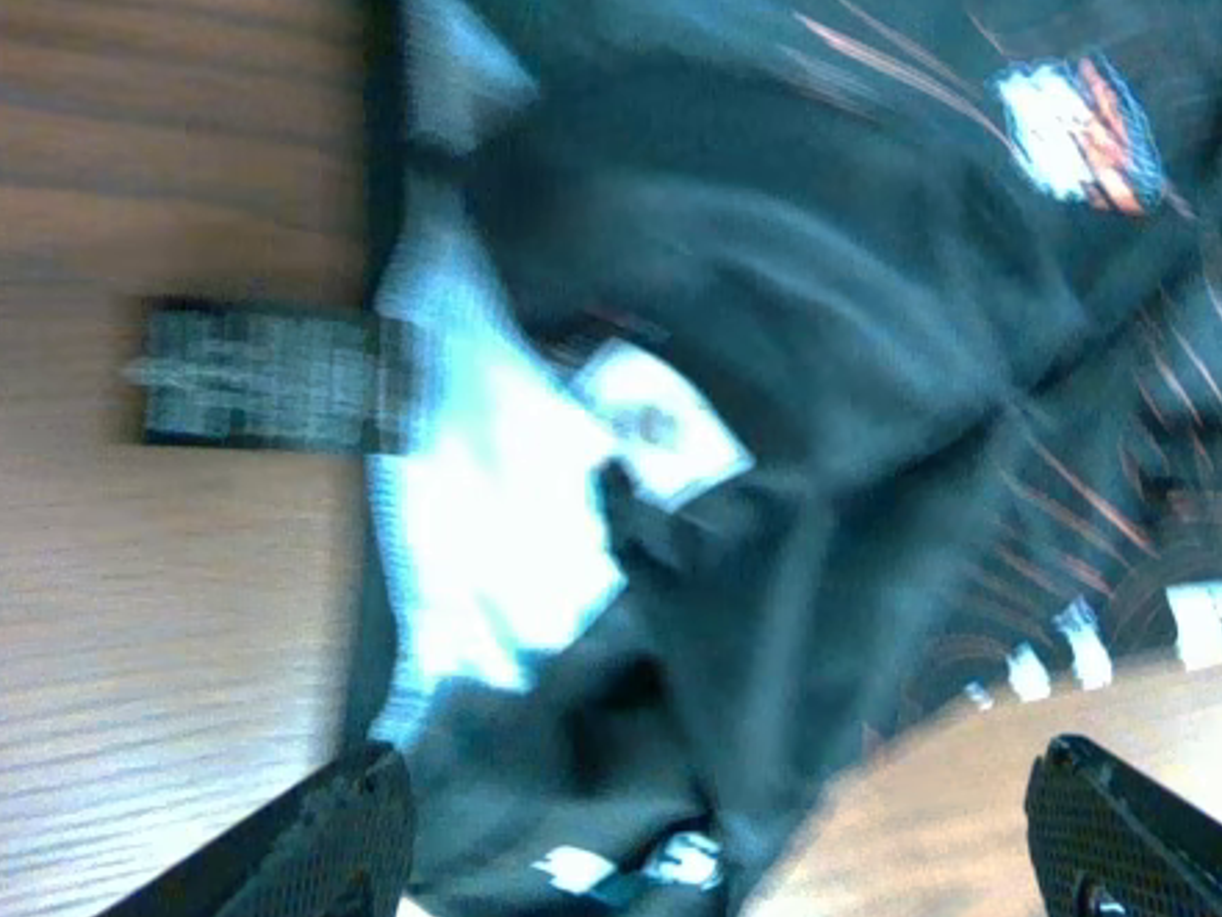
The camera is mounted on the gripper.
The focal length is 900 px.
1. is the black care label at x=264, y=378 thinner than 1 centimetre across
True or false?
false
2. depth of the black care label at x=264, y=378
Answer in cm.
18.3 centimetres
